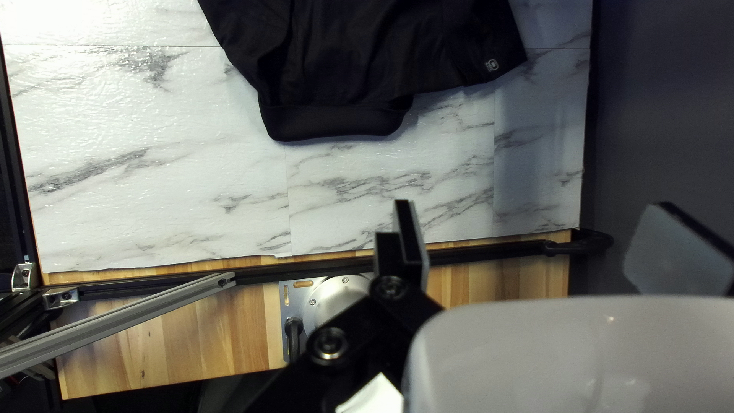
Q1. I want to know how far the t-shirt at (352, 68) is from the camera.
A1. 520 mm or so.

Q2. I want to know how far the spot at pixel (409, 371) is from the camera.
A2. 72 mm or so.

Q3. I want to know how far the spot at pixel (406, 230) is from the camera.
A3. 120 mm or so.

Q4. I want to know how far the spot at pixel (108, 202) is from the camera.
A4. 499 mm or so.

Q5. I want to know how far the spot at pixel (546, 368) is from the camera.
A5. 65 mm or so.

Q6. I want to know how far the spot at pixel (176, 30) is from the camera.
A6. 486 mm or so.

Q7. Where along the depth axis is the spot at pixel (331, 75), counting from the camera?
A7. 516 mm from the camera.

